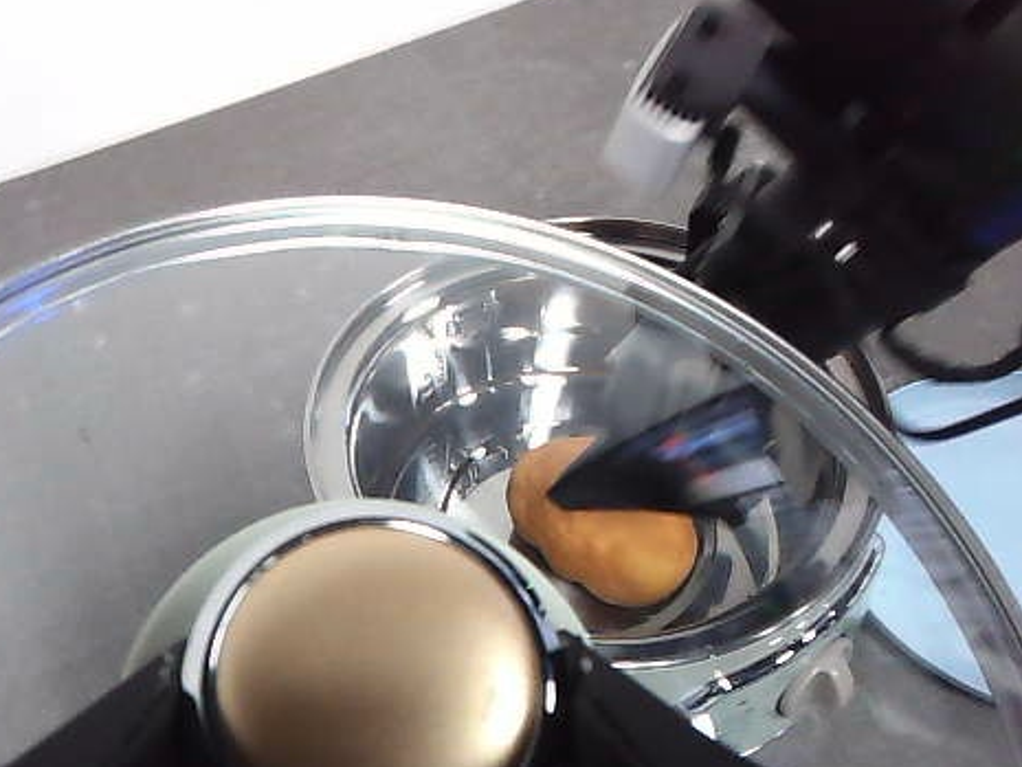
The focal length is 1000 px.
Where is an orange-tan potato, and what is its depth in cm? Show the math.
Location: (629, 557)
Opposite edges: (518, 461), (676, 587)
Span in the image = sqrt((676 - 518)**2 + (587 - 461)**2) = 202 px
Physical span ~ 9.2 cm
Distance from the camera = focal length * physical span / span in the image = 1000 * 9.2 / 202 = 45.5 cm
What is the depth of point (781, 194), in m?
0.320
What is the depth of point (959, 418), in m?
0.546
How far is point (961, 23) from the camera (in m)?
0.262
